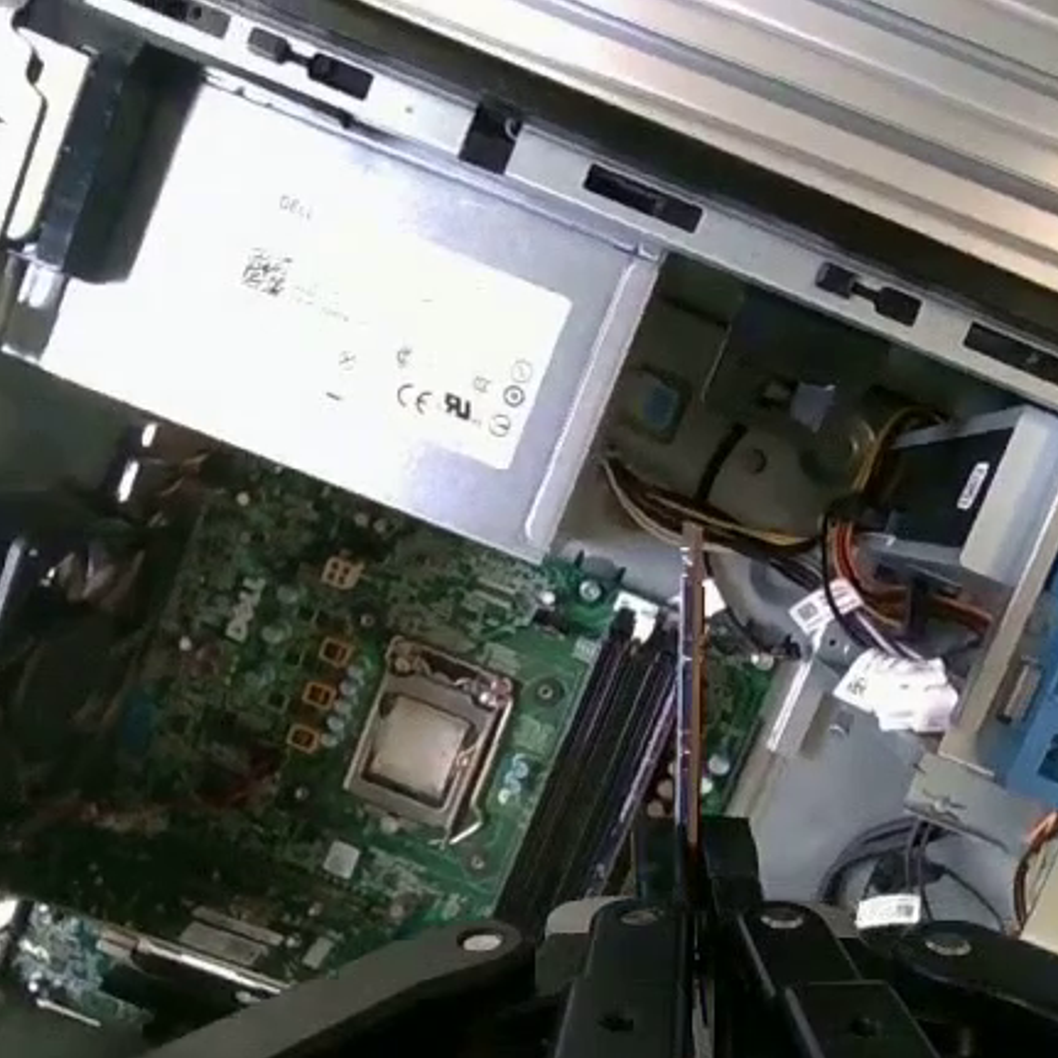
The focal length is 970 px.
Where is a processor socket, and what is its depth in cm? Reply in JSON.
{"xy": [435, 720], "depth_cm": 37.9}
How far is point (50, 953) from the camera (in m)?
0.395
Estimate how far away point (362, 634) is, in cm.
38.1
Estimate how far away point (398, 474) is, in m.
0.232
